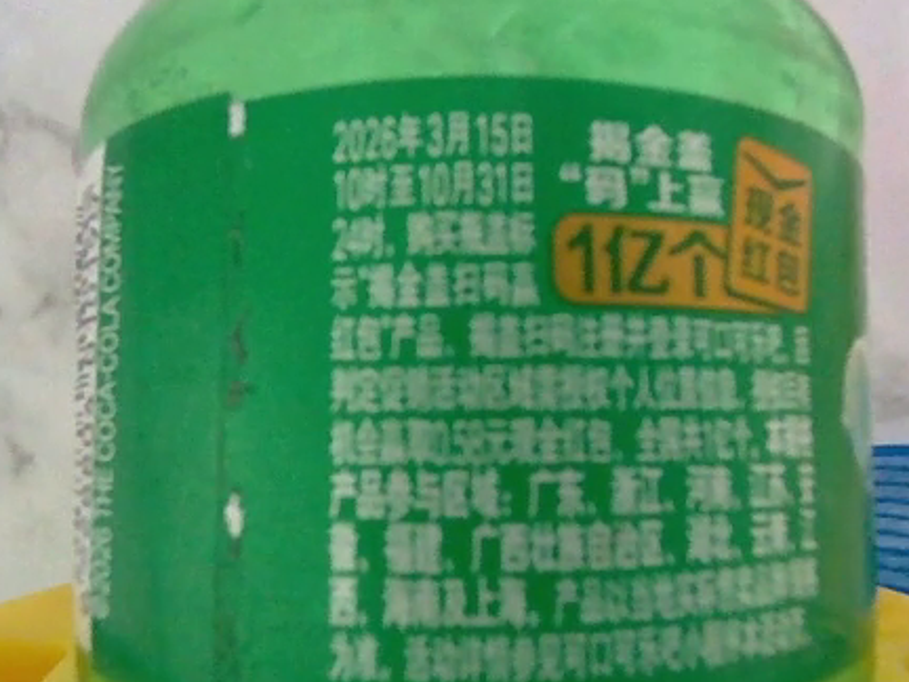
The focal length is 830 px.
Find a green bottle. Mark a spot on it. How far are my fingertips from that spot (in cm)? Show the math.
Where the fingertips would meet: pixel (480, 600), depth ≈ 9.5 cm
Green bottle: pixel (472, 415), depth ≈ 5.2 cm
Ahead = object depth − fingertip depth = 5.2 − 9.5 = -4.3 cm
Right of the fingertips ≈ -0.1 cm
Down from the fingertips ≈ -2.5 cm
Distance = √(ahead² + right² + down²) = √((-4.3)² + (-0.1)² + (-2.5)²) = 5.0 cm
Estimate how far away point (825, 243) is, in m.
0.064
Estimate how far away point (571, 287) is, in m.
0.053
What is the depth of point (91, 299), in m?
0.065
